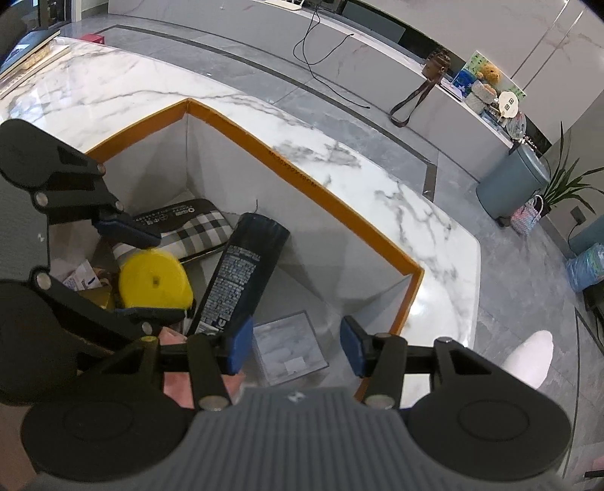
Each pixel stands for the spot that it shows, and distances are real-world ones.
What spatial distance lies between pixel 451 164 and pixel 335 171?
51.59 inches

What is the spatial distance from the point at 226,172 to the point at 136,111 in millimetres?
237

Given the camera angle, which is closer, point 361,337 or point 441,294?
point 361,337

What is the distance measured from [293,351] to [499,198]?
1467mm

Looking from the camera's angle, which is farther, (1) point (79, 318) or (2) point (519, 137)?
(2) point (519, 137)

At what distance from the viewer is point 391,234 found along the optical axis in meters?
0.343

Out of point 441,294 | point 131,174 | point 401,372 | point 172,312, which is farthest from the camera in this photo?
point 441,294

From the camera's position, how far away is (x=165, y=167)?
0.217 m

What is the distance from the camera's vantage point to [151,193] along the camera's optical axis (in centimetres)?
22.6

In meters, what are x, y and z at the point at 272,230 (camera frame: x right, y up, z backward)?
(-0.018, 0.018, -0.209)

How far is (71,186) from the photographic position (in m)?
0.117

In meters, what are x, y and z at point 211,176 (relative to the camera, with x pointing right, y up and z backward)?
(-0.074, 0.068, -0.232)

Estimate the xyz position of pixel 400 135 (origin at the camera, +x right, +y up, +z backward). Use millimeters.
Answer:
(523, 606, -1282)

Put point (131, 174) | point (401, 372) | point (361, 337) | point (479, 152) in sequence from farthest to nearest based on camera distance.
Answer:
point (479, 152)
point (131, 174)
point (361, 337)
point (401, 372)

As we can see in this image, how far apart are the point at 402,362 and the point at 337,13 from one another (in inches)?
72.19

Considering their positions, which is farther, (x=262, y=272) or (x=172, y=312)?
(x=262, y=272)

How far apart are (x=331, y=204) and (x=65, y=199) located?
0.158m

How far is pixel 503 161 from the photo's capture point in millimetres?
1128

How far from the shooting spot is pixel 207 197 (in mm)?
258

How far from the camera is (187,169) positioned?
0.246 metres

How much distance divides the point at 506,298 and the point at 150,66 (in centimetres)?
147.0

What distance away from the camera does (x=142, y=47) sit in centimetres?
109.8

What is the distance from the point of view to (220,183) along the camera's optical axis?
0.758 ft
